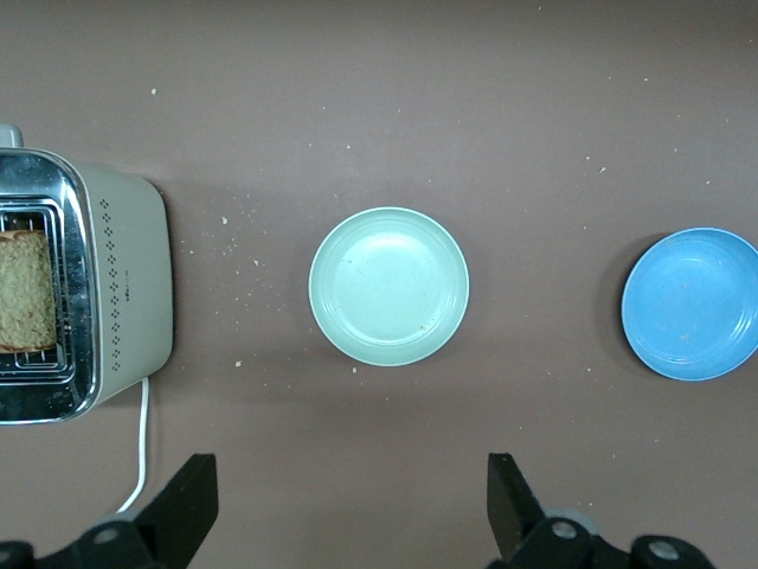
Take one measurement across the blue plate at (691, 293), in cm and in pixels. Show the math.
Physical span ≈ 19.3 cm
Edges: (689, 229), (689, 379)
Span in the image = 379 - 229 = 150 px
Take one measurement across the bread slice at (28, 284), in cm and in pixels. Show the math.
Physical span ≈ 10.6 cm
Edges: (28, 230), (28, 351)
Span in the image = 351 - 230 = 121 px
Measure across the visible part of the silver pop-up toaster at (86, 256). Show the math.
Physical span ≈ 22.9 cm
Edges: (86, 164), (86, 410)
Span in the image = 410 - 164 = 246 px
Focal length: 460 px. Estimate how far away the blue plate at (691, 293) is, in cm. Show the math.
Distance = focal length × physical span / span in the image = 460 × 19.3 / 150 = 59.2 cm
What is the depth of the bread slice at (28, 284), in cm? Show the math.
Distance = focal length × physical span / span in the image = 460 × 10.6 / 121 = 40.3 cm
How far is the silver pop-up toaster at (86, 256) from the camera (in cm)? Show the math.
Distance = focal length × physical span / span in the image = 460 × 22.9 / 246 = 42.8 cm
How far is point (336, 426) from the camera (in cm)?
60.7
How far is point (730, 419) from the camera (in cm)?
61.6
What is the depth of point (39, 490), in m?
0.607
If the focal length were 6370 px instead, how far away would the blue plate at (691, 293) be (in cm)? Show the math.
Distance = focal length × physical span / span in the image = 6370 × 19.3 / 150 = 819.6 cm
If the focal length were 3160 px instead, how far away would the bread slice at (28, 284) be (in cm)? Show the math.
Distance = focal length × physical span / span in the image = 3160 × 10.6 / 121 = 276.8 cm
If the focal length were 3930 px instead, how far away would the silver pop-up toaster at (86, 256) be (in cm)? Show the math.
Distance = focal length × physical span / span in the image = 3930 × 22.9 / 246 = 365.8 cm
